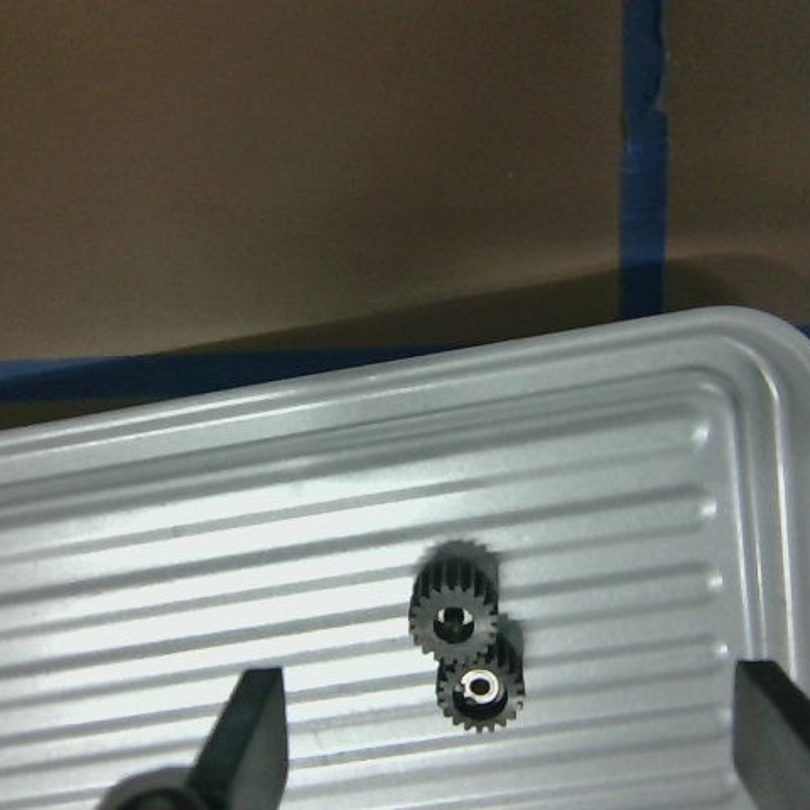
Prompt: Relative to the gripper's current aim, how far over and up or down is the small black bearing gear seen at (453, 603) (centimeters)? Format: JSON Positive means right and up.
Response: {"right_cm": -1.0, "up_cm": 0.9}

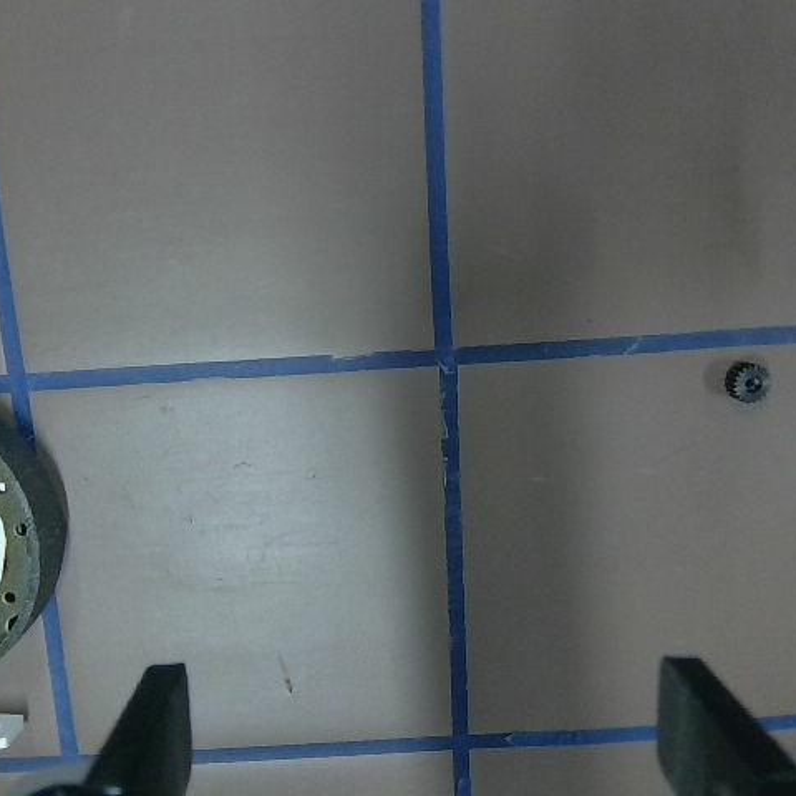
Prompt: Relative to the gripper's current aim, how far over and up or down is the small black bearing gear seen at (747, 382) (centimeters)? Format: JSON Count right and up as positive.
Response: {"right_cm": 20.0, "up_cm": 3.7}

